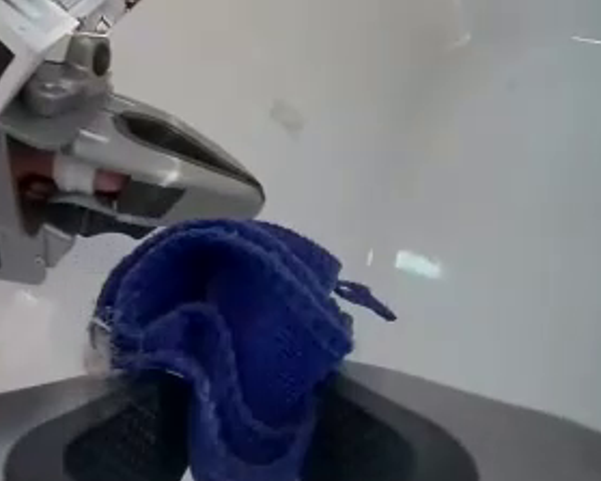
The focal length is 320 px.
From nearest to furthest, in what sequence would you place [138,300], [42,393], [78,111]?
[42,393] < [138,300] < [78,111]

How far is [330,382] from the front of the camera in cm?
8.4

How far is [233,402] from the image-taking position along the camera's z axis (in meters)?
0.09

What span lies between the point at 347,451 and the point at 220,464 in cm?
3.7

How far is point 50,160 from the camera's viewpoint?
116 millimetres

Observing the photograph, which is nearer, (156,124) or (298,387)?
(298,387)

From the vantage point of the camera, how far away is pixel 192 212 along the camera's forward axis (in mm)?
152

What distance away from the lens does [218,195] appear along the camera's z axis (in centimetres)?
15.5

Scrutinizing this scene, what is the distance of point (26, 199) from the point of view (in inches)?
4.71

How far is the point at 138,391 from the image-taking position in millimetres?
72

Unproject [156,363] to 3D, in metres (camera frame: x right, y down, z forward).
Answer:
(-0.038, 0.034, 0.081)

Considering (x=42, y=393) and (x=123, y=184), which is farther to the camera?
(x=123, y=184)

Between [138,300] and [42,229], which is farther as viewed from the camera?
[42,229]

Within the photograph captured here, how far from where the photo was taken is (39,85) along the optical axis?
0.10 meters

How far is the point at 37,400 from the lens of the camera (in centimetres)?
6.0

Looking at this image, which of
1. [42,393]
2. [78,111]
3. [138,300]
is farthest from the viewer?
[78,111]

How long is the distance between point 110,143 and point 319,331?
0.381 feet

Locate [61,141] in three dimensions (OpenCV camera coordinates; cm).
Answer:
(-9.6, -3.8, 10.5)

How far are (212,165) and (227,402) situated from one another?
0.411ft

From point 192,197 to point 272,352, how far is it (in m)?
0.09

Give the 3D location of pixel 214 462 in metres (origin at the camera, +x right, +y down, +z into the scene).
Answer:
(-0.023, 0.066, 0.086)

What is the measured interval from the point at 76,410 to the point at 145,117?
15.0 cm
